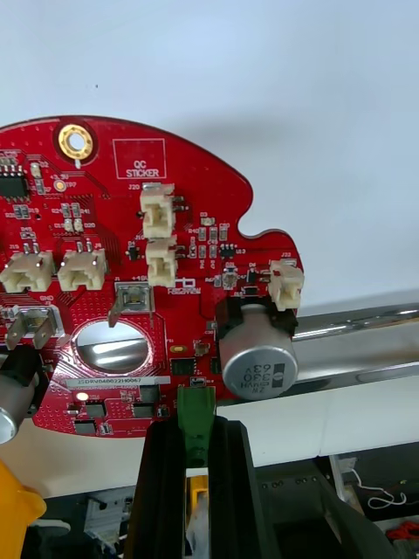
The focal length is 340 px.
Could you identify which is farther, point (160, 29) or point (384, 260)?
point (384, 260)

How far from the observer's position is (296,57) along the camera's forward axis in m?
0.119

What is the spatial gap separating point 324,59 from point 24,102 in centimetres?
10.7

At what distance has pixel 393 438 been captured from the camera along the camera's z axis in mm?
277

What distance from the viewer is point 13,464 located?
0.252 m

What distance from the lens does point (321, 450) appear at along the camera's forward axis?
0.909 feet

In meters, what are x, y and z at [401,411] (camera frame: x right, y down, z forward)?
(0.151, 0.106, 0.256)

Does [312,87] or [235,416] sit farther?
[235,416]

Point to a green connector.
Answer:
[198, 403]

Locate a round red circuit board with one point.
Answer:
[131,289]

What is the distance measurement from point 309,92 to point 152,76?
0.189 ft

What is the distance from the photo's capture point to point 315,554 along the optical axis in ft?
1.451

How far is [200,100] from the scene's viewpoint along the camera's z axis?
0.124 m

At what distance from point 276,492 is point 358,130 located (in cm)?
53.7

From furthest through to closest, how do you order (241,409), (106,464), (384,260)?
(106,464) > (241,409) > (384,260)

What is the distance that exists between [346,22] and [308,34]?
1.3 centimetres

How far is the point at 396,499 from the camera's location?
2000 millimetres

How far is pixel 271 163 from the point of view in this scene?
0.140 metres

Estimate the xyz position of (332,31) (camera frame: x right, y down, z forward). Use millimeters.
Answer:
(45, -82, 116)
